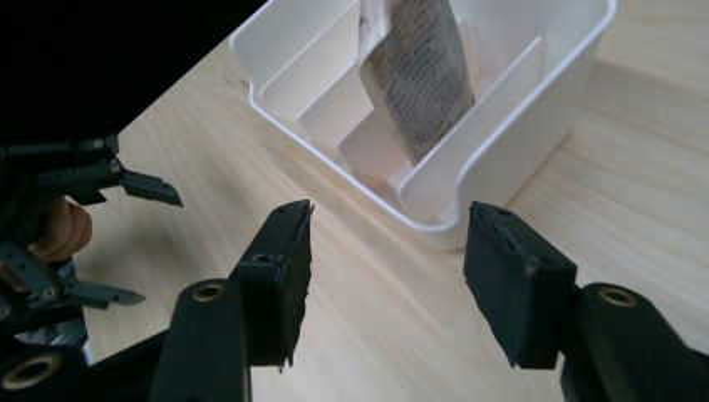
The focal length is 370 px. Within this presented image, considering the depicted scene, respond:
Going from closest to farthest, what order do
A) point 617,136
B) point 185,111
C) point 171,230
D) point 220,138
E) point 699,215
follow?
point 699,215, point 617,136, point 171,230, point 220,138, point 185,111

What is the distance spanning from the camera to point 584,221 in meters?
0.211

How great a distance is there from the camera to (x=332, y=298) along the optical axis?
0.248 metres

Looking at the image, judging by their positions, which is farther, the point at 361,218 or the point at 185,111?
the point at 185,111

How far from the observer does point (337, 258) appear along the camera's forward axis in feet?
0.860

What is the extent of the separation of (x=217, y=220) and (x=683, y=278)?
32.4cm

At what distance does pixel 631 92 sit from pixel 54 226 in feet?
1.347

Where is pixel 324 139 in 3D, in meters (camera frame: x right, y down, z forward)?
(-0.023, -0.046, 0.277)

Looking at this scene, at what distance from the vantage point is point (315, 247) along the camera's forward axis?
10.79 inches

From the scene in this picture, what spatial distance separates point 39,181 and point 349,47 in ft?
0.808

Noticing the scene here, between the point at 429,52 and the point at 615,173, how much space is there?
13.7 centimetres

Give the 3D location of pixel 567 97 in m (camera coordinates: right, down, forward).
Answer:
(0.110, -0.053, 0.187)

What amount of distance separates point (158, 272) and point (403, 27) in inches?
11.55

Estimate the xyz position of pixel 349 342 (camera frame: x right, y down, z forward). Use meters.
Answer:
(-0.003, 0.089, 0.230)

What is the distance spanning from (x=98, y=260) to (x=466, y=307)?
0.361 meters

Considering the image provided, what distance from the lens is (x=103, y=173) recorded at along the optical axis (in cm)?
24.4

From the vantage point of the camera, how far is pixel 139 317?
0.308 meters

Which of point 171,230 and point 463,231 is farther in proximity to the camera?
point 171,230

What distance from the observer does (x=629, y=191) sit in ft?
0.688

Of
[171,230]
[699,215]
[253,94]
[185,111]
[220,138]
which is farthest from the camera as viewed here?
[185,111]

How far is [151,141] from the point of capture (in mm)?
435

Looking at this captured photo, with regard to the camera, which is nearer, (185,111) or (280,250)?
(280,250)

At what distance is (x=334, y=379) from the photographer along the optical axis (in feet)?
0.729
